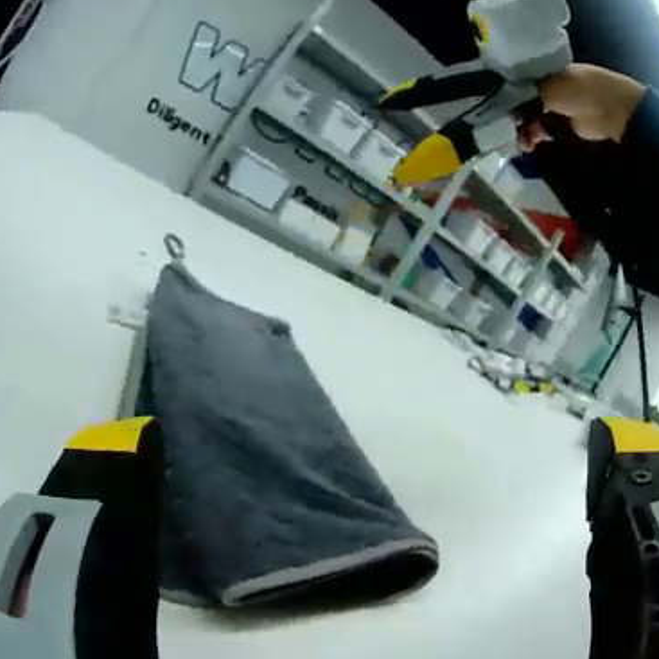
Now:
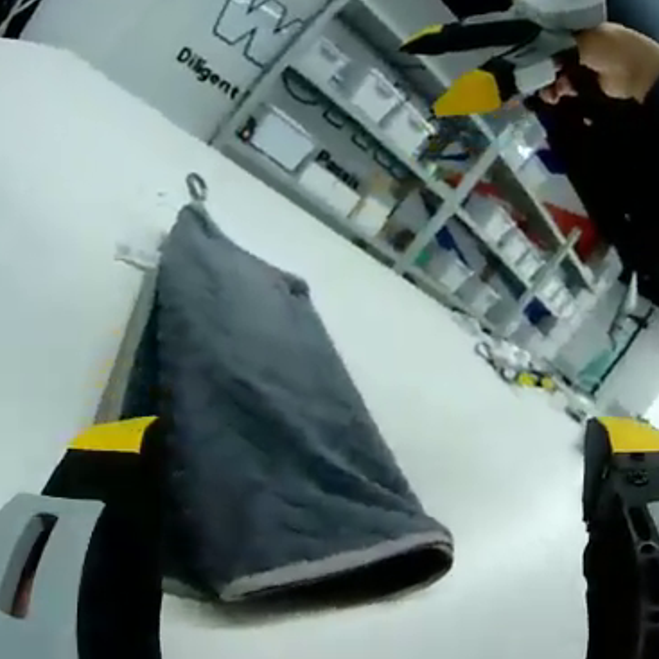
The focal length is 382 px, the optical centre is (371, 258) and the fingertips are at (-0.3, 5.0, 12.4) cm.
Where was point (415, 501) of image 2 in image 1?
[400, 514]
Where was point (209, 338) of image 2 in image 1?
[195, 383]
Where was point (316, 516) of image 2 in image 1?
[302, 529]
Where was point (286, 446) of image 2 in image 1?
[272, 473]
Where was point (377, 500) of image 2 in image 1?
[361, 513]
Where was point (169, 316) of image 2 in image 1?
[158, 369]
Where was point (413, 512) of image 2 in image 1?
[396, 522]
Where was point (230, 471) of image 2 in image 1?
[223, 496]
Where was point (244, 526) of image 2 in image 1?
[238, 542]
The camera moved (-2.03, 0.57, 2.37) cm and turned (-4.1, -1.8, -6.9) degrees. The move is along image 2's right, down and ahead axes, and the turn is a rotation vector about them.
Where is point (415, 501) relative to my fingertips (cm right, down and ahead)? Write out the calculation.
In image 1: (400, 514)
Lens distortion: too large to triangulate
Estimated depth ≈ 20.4 cm
Right of the camera ≈ 2.8 cm
Down from the camera ≈ 15.4 cm
From the fingertips = (right, down, depth) - fingertips = (2.8, 15.4, 20.4) - (-0.3, 5.0, 12.4) = (3.1, 10.4, 8.0) cm
Is that point where the fingertips would close? no
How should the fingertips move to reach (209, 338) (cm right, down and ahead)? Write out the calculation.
In image 1: (195, 383)
Lens distortion: too large to triangulate
Estimated depth ≈ 21.0 cm
Right of the camera ≈ -9.7 cm
Down from the camera ≈ 4.8 cm
From the fingertips = (right, down, depth) - fingertips = (-9.7, 4.8, 21.0) - (-0.3, 5.0, 12.4) = (-9.4, -0.2, 8.6) cm
Is that point where the fingertips would close? no
